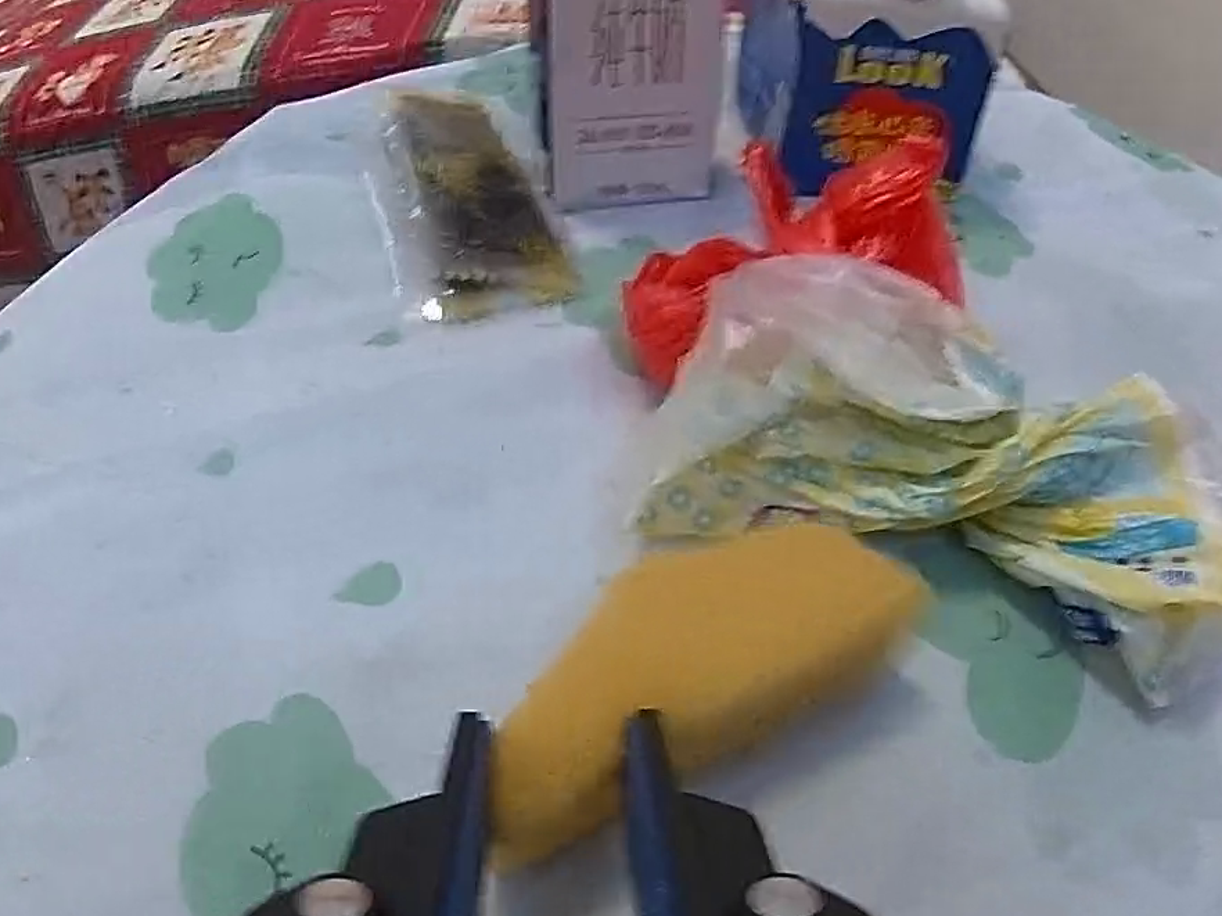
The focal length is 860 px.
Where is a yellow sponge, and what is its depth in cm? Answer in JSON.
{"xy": [719, 672], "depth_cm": 12.8}
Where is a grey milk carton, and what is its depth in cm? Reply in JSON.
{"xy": [636, 7], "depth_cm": 21.2}
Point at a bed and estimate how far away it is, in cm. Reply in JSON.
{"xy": [27, 90], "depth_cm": 43.1}
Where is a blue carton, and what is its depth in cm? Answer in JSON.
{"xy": [886, 63], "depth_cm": 22.6}
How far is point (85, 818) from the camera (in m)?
0.135
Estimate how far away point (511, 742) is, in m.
0.123
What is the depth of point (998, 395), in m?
0.161
